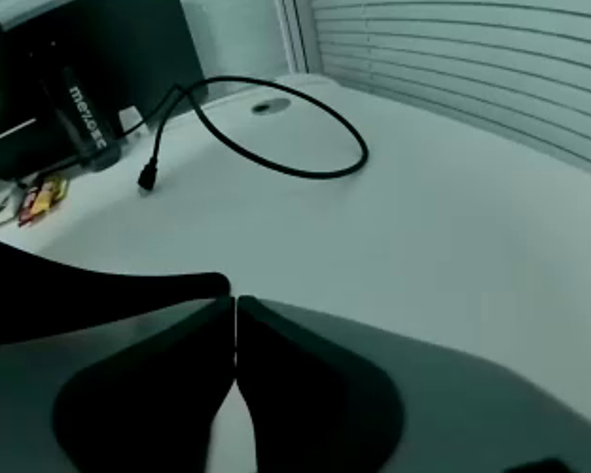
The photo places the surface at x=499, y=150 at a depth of 10 inches.
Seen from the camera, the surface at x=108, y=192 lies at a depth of 12 inches.
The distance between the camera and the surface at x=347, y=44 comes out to 17 inches.
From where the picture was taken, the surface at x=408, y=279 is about 7 inches away.
